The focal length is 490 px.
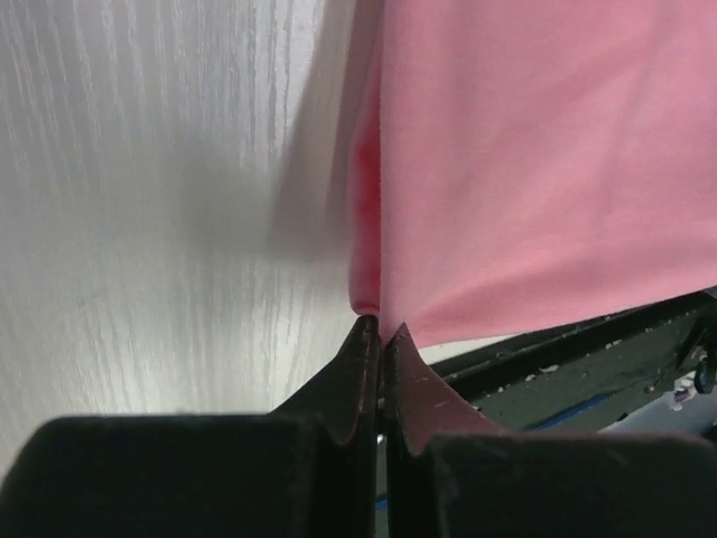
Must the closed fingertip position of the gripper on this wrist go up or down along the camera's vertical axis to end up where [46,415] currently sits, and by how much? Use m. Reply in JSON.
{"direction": "down", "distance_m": 0.021}

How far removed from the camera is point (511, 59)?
0.14 m

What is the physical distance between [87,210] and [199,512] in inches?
3.86

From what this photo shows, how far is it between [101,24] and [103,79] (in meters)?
0.01

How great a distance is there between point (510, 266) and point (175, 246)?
0.366 ft

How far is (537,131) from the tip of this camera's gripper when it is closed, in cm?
8.2

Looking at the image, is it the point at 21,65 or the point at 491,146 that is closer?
the point at 21,65

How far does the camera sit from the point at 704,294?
15.05 inches

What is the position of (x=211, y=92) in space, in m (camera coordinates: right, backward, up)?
(-0.032, -0.108, 0.039)

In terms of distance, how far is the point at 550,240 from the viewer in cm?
17.7

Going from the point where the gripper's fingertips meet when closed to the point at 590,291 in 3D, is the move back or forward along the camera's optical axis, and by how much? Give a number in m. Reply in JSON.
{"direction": "forward", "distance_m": 0.045}

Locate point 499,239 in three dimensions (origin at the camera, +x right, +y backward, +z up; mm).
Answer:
(49, -165, 10)

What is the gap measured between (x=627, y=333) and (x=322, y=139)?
292 mm

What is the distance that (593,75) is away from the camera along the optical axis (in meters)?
0.15

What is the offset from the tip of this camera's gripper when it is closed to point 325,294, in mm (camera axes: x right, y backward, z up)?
(-18, -12, 11)

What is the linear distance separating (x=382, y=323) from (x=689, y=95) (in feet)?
0.51

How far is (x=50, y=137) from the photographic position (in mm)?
98

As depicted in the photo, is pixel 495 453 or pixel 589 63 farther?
pixel 589 63

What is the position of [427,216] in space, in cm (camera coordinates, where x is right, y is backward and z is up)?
(2.1, -14.8, 1.6)

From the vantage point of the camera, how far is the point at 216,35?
0.334ft

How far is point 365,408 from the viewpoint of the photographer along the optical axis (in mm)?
81

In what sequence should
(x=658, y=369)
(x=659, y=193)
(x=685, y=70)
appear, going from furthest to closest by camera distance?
(x=658, y=369), (x=659, y=193), (x=685, y=70)

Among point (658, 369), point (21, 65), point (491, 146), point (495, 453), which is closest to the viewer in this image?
point (495, 453)

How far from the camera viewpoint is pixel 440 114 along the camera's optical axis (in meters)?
0.14

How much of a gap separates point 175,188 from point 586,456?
108mm

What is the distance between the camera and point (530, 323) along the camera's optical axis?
182 mm
